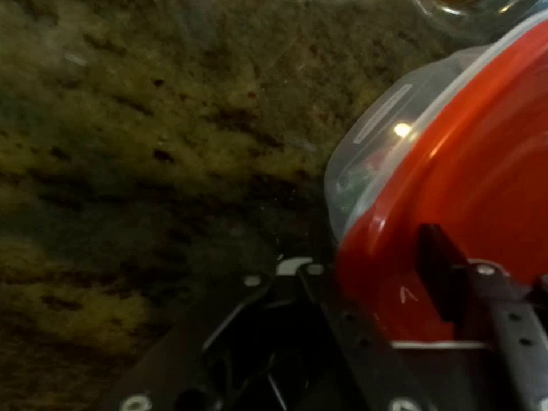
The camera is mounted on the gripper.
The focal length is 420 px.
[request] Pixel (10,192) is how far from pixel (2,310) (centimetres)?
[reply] 6.1 cm
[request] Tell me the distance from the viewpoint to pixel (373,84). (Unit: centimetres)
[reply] 22.3 cm
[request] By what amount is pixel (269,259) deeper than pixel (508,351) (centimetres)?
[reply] 16.6 cm
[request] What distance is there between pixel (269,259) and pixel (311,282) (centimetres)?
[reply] 13.0 cm
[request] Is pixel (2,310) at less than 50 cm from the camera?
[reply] yep
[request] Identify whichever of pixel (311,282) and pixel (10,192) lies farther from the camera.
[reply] pixel (10,192)
